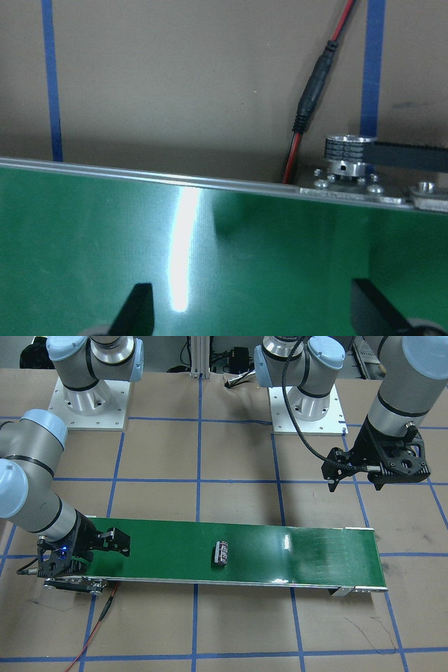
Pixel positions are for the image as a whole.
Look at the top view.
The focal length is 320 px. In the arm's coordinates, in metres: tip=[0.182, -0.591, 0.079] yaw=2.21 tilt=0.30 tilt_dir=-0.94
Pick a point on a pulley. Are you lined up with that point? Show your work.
Pulley: pixel (350, 150)
Going straight down, the gripper lands at: (255, 276)
Gap right in the picture ≈ 0.048 m
Gap up in the picture ≈ 0.066 m
Picture right, in the arm's axes = (cos(yaw), sin(yaw)) = (cos(2.21), sin(2.21)) = (-0.597, 0.803)
Picture up, in the arm's axes = (-sin(yaw), cos(yaw)) = (-0.803, -0.597)
Move = gap right × picture right + gap up × picture up = 0.048 × (-0.597, 0.803) + 0.066 × (-0.803, -0.597) = (-0.082, -0.001) m
Target = tip + move = (0.182, -0.591) + (-0.082, -0.001) = (0.100, -0.592) m
Length of the move = √((-0.082)² + (-0.001)²) = 0.082 m
Lined up (within 0.02 m)? 0.082 ≥ 0.02, so no
